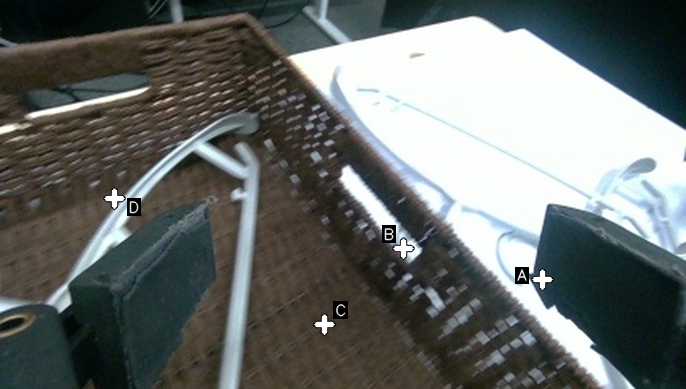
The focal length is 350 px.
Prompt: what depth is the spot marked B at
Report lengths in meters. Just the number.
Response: 0.226

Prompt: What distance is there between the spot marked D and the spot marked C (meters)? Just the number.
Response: 0.202

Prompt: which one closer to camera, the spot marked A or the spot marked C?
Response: spot marked A

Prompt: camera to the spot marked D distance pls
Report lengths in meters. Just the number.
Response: 0.291

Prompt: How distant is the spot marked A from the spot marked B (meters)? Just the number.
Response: 0.140

